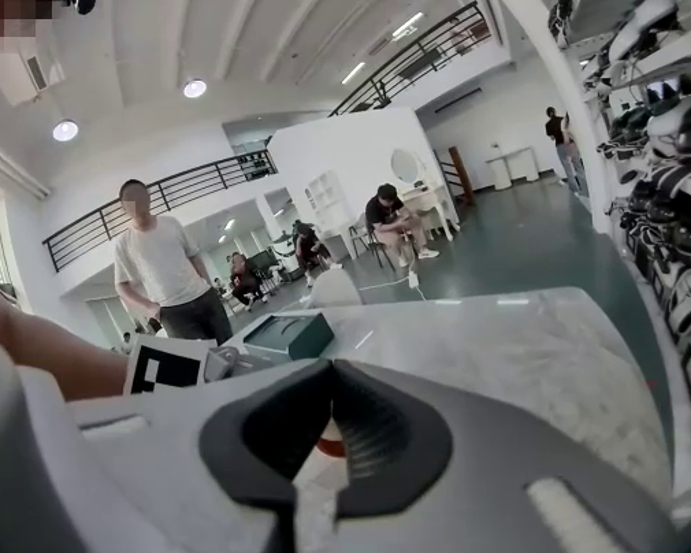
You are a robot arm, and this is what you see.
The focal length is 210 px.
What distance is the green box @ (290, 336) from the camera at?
Around 51.1 cm
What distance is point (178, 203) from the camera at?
Around 377.1 cm
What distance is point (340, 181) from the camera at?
Around 407.6 cm
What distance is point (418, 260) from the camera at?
Around 274.7 cm
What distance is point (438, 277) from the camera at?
Around 214.5 cm
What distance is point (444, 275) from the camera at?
Around 210.8 cm
